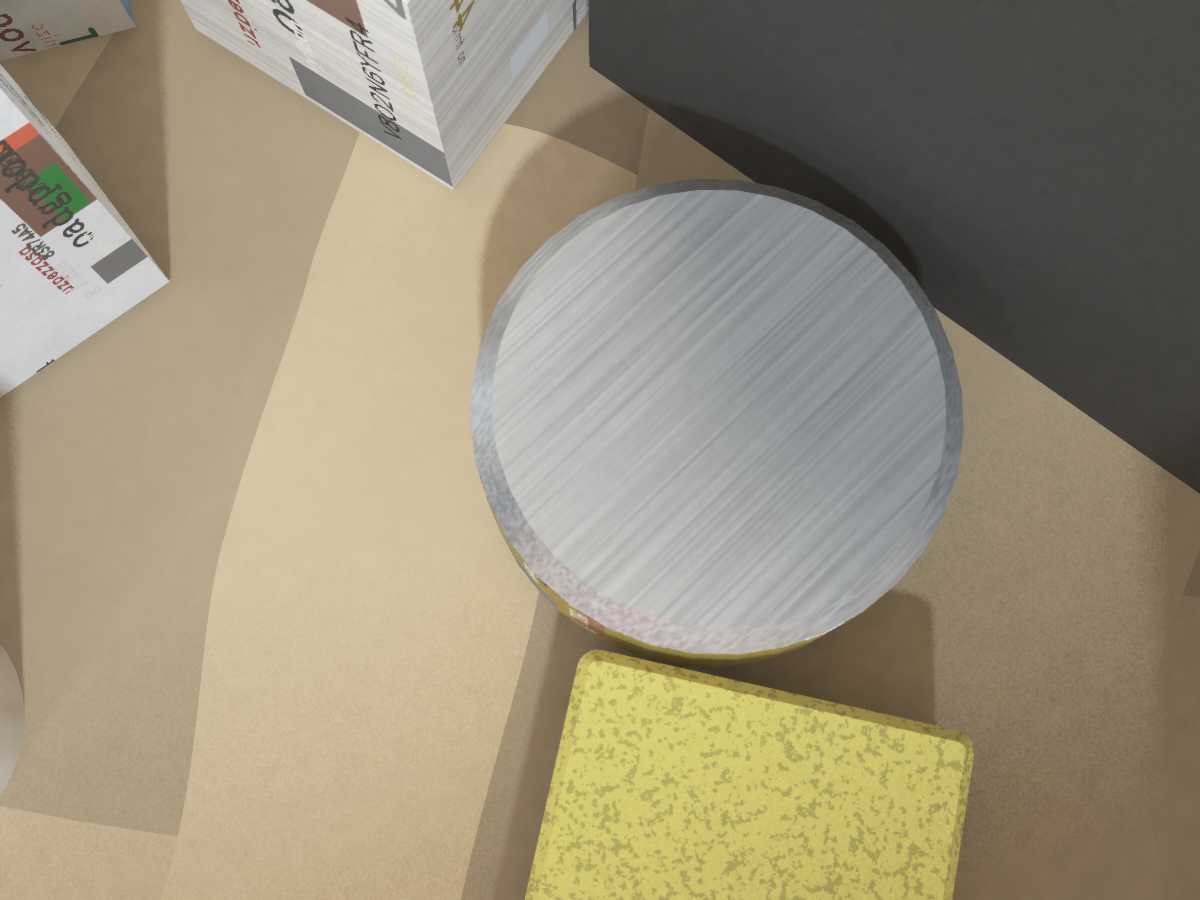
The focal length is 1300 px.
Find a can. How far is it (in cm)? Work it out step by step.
Position in the image: (715, 421)
Edge pixels: (501, 533), (929, 303)
Span in the image = √((929 − 501)² + (533 − 303)²) = 486 px
Real span ≈ 8.4 cm
Distance from the camera = focal length × real span / span in the image = 1300 × 8.4 / 486 = 22.5 cm
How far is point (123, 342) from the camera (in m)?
0.259
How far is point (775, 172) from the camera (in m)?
0.258
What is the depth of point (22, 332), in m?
0.242
